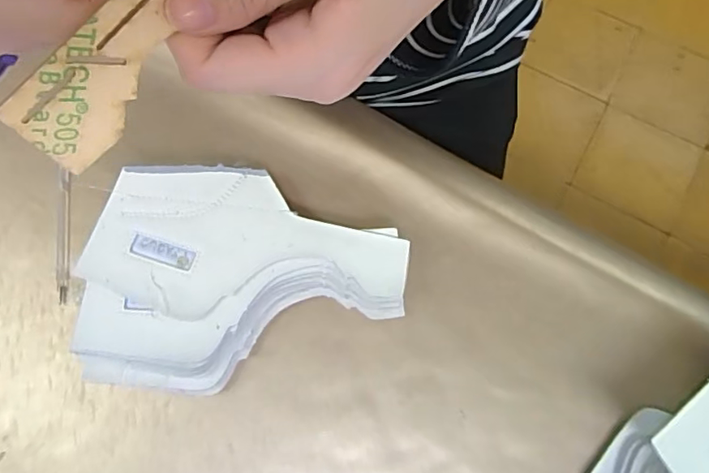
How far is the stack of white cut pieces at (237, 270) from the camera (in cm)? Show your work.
Edges: (74, 274), (406, 274)
Physical size ≈ 18.2 cm
Size in the image = 406 − 74 = 332 px
Focal length ≈ 540 px
Distance = focal length × physical size ÷ size in the image = 540 × 18.2 ÷ 332 = 29.6 cm
